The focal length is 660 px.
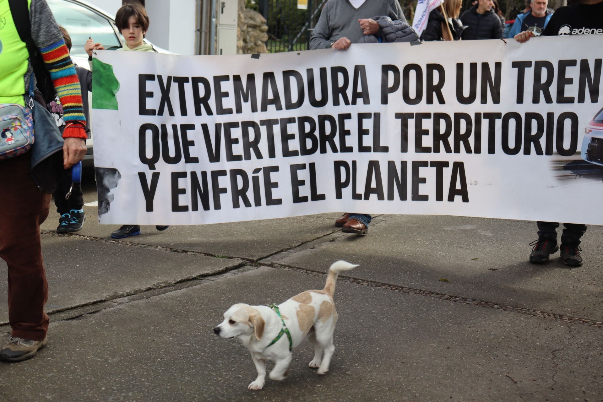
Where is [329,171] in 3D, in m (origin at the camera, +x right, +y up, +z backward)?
(0.21, 0.22, -4.95)

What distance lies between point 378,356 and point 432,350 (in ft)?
0.97

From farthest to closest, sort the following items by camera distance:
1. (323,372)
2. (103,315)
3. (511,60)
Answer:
(511,60) → (103,315) → (323,372)

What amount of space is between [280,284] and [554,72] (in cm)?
234

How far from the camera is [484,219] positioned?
637cm

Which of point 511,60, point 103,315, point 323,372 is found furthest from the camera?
point 511,60

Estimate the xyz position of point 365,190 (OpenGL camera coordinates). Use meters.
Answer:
(0.47, 0.08, -4.88)

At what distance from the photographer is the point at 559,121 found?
4.50 meters

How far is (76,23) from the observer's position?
7.15 meters

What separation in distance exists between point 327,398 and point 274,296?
1.30m

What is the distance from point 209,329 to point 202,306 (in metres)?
0.34

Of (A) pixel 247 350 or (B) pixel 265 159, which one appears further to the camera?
(B) pixel 265 159

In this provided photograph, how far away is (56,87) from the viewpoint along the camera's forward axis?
10.0 ft

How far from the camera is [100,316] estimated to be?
3.61 meters

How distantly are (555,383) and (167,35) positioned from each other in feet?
38.0

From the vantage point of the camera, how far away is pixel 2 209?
2.96 meters

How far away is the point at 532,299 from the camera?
13.6ft

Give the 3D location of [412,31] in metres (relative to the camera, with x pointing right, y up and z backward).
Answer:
(0.88, 1.35, -5.27)

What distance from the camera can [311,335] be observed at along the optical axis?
9.87 feet

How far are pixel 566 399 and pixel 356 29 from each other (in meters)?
3.71

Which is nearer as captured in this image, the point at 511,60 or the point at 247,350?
the point at 247,350

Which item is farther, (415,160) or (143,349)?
(415,160)

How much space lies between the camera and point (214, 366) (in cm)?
306
